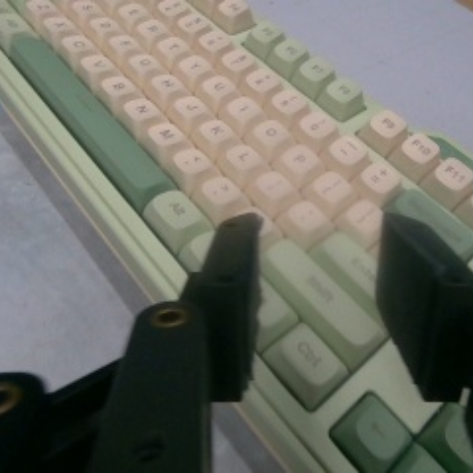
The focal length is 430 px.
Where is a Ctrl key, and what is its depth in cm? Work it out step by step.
Pixel: (310, 369)
Edge pixels: (282, 337), (329, 392)
Size in the image = sqrt((329 - 282)^2 + (392 - 337)^2) = 72 px
Actual size ≈ 2.2 cm
Depth = focal length * actual size / size in the image = 430 * 2.2 / 72 = 13.1 cm
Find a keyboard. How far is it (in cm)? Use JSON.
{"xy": [194, 125], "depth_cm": 18.8}
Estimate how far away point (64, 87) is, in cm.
18.8
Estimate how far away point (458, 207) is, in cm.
18.0
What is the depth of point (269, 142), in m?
0.185
